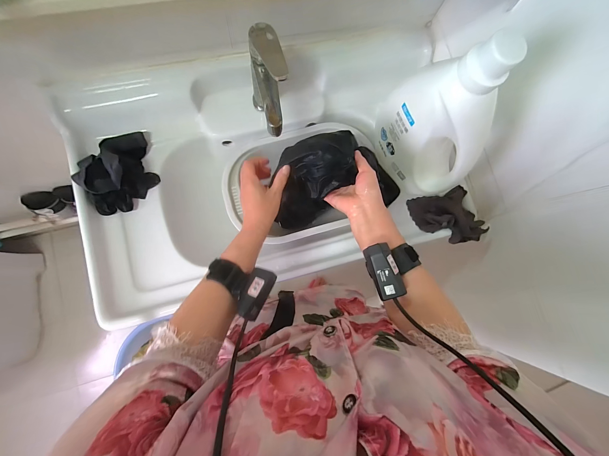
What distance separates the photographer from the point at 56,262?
1246 millimetres

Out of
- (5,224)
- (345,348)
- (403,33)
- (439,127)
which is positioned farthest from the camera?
(5,224)

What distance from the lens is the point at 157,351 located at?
29.1 centimetres

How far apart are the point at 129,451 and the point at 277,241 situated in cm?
43.5

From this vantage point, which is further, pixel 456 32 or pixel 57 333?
pixel 57 333

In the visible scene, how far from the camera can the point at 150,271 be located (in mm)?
540

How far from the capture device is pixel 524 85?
0.447 meters

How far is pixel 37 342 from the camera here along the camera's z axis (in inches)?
48.32

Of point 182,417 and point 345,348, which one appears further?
point 345,348

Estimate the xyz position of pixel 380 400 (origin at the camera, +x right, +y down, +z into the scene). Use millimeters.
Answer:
(59, 134, 201)

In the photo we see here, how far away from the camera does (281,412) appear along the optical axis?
0.189 m

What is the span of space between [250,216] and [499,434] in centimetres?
35.4

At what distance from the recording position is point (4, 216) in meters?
1.046

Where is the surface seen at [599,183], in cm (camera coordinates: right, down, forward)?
(46.3, -7.0, 40.7)

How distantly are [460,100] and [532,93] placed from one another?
0.631 feet

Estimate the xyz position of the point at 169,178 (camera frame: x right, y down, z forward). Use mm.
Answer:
(-297, -109, 569)

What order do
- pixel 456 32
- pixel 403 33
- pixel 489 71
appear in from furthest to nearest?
1. pixel 403 33
2. pixel 456 32
3. pixel 489 71

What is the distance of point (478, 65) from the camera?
32.2 cm

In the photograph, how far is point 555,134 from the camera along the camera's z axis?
43.6cm

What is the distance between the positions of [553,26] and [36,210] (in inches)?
55.05

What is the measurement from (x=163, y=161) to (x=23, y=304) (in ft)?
4.025

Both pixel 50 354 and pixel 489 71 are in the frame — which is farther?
pixel 50 354

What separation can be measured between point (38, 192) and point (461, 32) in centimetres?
127.2
